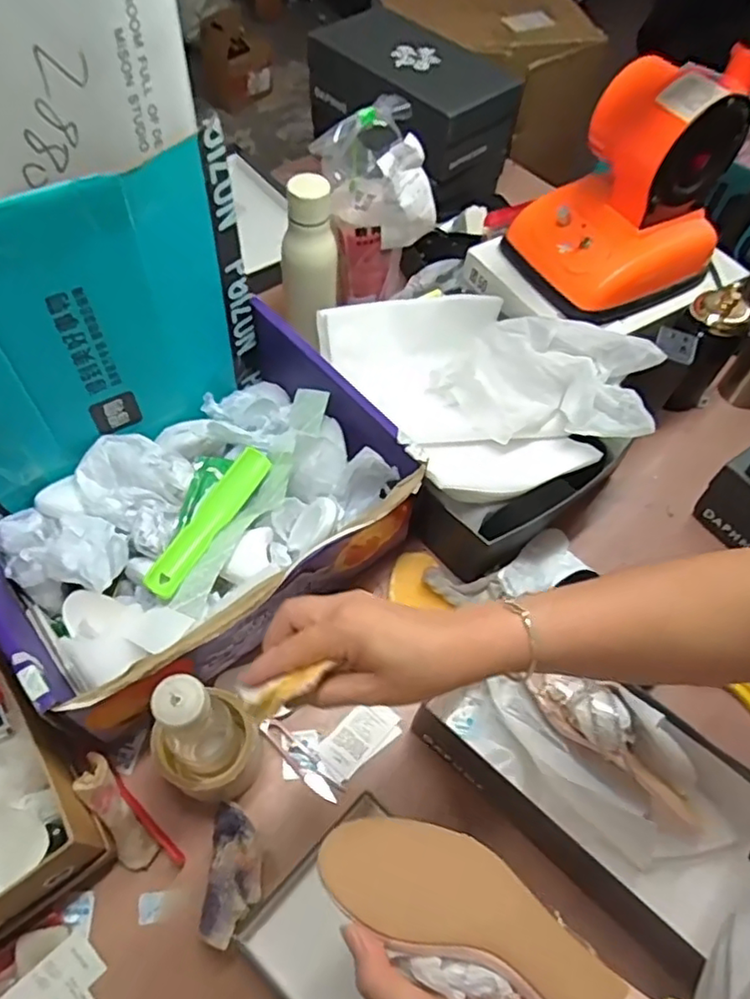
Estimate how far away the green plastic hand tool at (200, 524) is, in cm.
65.0
